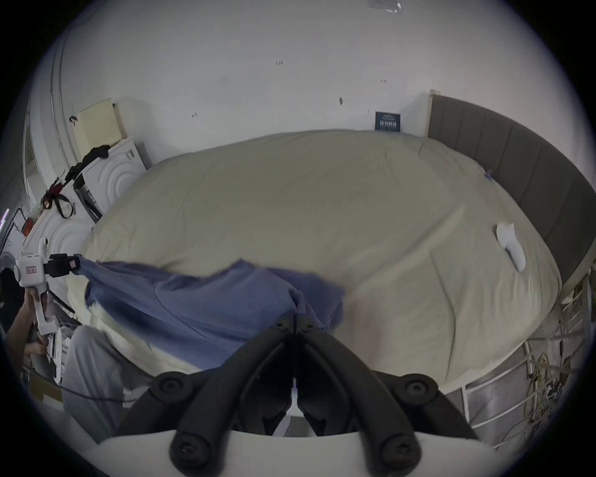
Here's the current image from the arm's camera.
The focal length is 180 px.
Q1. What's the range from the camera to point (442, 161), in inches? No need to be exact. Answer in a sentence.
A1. From where the picture was taken, point (442, 161) is about 20 in away.

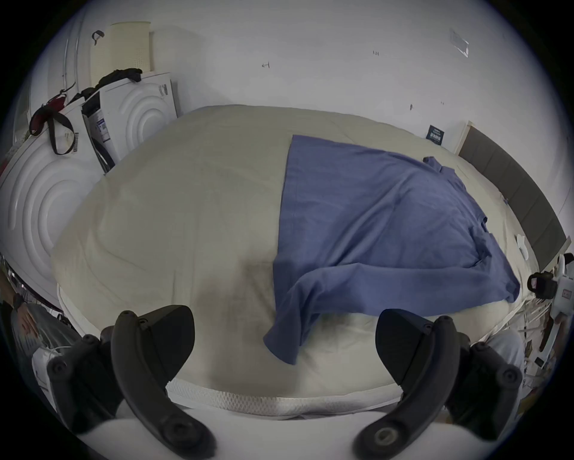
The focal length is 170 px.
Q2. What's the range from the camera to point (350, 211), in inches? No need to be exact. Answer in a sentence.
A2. From where the picture was taken, point (350, 211) is about 10 in away.

